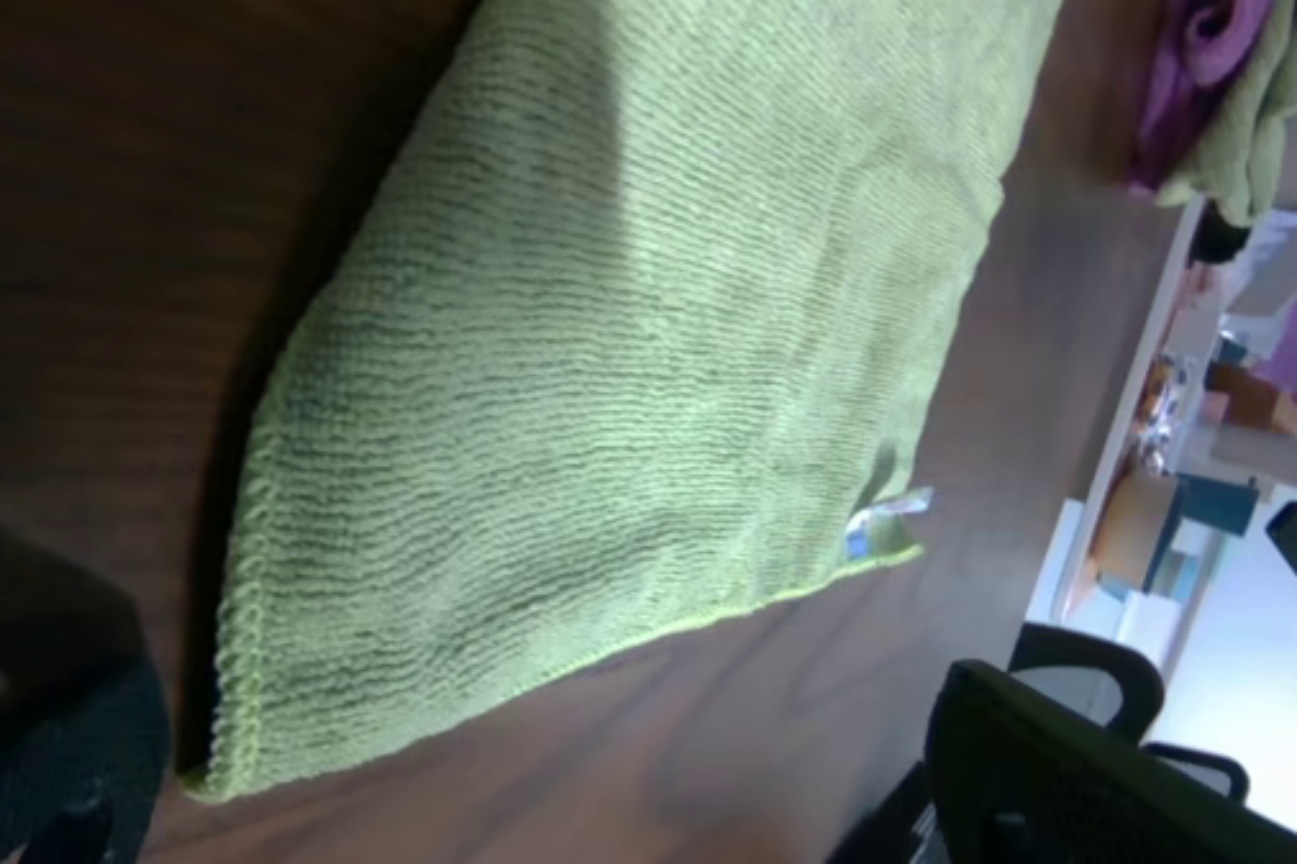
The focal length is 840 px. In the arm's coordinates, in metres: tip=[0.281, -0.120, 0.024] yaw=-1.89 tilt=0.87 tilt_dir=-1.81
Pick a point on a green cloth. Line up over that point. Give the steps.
Green cloth: pixel (588, 424)
Going straight down, the gripper lands at: (380, 606)
Gap right in the picture ≈ 0.054 m
Gap up in the picture ≈ 0.006 m
Picture right, in the arm's axes = (cos(yaw), sin(yaw)) = (cos(-1.89), sin(-1.89)) = (-0.314, -0.949)
Picture up, in the arm's axes = (-sin(yaw), cos(yaw)) = (0.949, -0.314)
Move = gap right * picture right + gap up * picture up = 0.054 * (-0.314, -0.949) + 0.006 * (0.949, -0.314) = (-0.011, -0.053) m
Goal = tip + move = (0.281, -0.120) + (-0.011, -0.053) = (0.270, -0.173) m
Distance to move = sqrt((-0.011)^2 + (-0.053)^2) = 0.054 m
Lined up already (within 0.02 m)? 0.054 >= 0.02, so no
